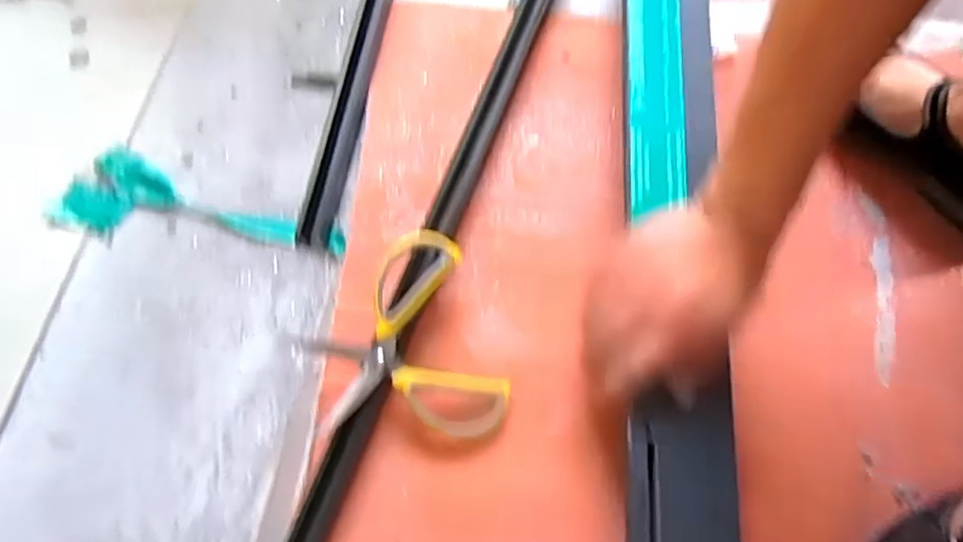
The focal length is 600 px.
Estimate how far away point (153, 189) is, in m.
0.51
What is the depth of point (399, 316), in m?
0.43
